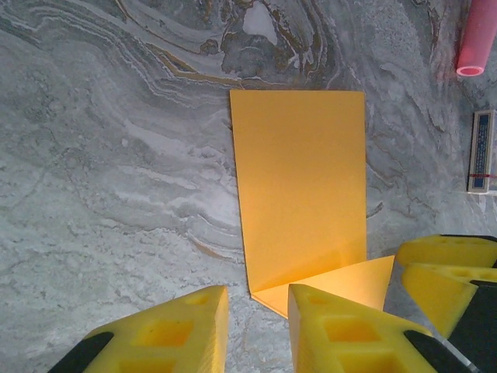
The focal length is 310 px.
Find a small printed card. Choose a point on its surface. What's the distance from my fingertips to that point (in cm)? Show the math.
Where the fingertips would meet: pixel (256, 301), depth ≈ 9.3 cm
Small printed card: pixel (482, 151), depth ≈ 32.2 cm
Forward = object depth − fingertip depth = 32.2 − 9.3 = 22.9 cm
Right of the fingertips ≈ 24.5 cm
Down from the fingertips ≈ -7.2 cm
Straight-line distance = √(forward² + right² + down²) = √(22.9² + 24.5² + (-7.2)²) = 34.3 cm
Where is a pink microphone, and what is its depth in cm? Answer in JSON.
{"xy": [475, 43], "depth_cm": 28.0}
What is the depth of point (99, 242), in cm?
11.2
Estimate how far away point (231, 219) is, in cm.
14.7
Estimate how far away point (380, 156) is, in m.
0.222
